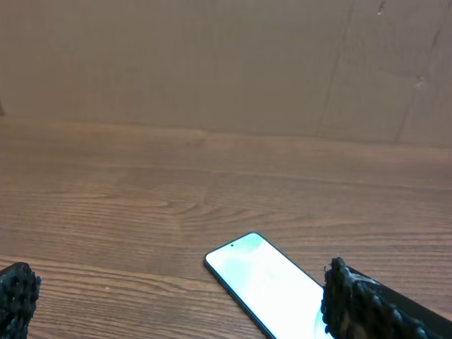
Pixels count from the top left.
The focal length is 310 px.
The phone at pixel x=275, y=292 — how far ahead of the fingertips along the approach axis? 13.1 centimeters ahead.
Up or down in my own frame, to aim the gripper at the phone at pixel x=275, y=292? The gripper should go down.
